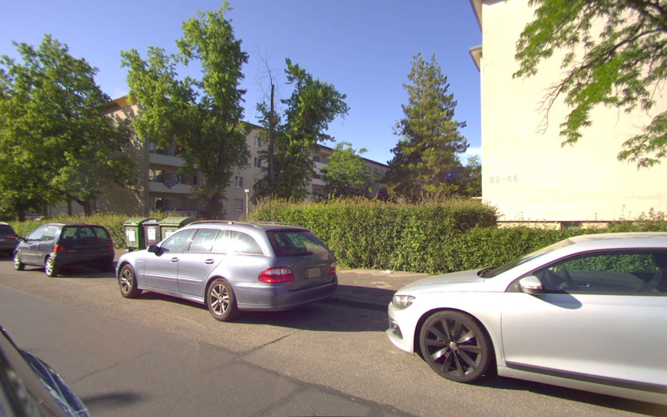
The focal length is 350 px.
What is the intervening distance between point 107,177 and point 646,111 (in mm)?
36463

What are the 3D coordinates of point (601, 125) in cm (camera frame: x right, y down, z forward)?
(1145, -331, 1454)

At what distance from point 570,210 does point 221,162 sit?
2457cm

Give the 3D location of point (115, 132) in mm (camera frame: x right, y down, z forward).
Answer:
(-18153, -6220, 29523)

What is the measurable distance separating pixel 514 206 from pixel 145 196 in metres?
31.4

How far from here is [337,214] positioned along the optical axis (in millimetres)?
9727

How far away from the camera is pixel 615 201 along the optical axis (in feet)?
46.8

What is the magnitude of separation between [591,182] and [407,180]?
13652 millimetres

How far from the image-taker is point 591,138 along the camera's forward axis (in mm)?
14697

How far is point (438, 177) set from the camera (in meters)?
29.6

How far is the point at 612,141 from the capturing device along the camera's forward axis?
1434cm

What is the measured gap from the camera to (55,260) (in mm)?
9226

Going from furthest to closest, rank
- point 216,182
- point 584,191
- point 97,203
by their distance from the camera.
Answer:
point 97,203 → point 216,182 → point 584,191

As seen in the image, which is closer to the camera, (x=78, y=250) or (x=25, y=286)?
(x=25, y=286)

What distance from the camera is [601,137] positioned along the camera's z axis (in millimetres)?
14537

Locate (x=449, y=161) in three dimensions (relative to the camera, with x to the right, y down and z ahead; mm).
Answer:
(9584, -3543, 27424)

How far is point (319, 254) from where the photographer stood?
5437 mm

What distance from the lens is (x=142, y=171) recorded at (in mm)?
33333

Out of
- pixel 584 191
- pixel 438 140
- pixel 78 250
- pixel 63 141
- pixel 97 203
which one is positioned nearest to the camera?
pixel 78 250

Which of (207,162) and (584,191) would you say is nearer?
(584,191)

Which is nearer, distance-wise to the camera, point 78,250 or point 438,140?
point 78,250

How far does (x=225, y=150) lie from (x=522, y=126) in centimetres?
2214

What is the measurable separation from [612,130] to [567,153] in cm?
174
